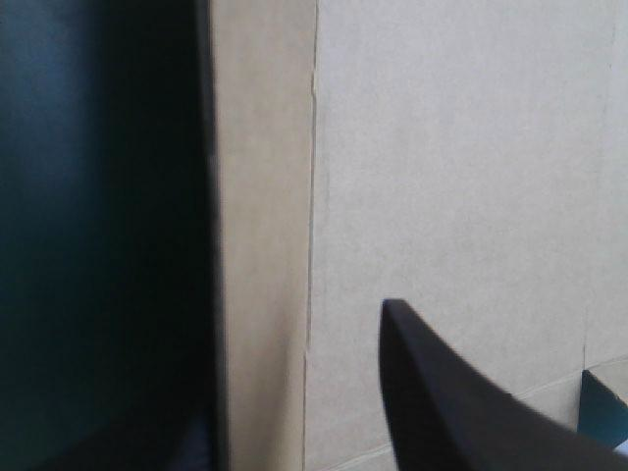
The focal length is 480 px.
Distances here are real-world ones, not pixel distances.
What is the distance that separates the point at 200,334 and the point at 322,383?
6.1cm

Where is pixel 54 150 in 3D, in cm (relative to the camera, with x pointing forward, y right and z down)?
(13.6, -7.1, -1.7)

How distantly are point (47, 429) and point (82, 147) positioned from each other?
0.083 meters

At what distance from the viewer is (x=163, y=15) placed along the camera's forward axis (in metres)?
0.145

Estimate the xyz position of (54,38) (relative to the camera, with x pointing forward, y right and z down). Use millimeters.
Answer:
(133, -69, -47)

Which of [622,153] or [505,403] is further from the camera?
[622,153]

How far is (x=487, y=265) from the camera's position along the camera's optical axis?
241mm

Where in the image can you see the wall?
[260, 246]

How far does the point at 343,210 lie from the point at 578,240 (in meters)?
0.160

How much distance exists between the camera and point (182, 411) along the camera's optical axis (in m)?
0.074

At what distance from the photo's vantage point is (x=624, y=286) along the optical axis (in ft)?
1.001

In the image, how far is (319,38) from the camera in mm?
180

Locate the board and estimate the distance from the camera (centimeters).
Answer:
(442, 177), 22.0 centimeters

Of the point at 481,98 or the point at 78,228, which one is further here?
the point at 481,98

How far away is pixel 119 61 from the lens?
0.464 feet

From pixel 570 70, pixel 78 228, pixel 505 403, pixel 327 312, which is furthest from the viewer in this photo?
pixel 570 70

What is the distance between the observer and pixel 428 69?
0.209m

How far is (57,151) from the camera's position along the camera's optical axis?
0.136 m

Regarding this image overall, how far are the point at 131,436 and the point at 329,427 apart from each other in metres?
0.149
